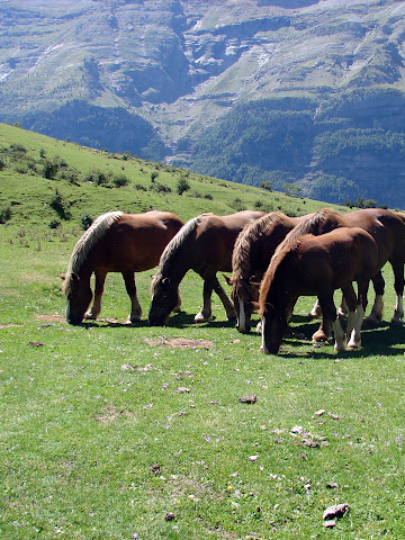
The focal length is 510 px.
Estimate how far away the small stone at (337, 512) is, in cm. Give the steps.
Edges: (322, 515), (348, 509)
True span ≈ 32.0 cm
Span in pixels = √((348 - 322)² + (515 - 509)²) = 27 px
Depth = focal length · true span / span in pixels = 510 · 32.0 / 27 = 604.4 cm
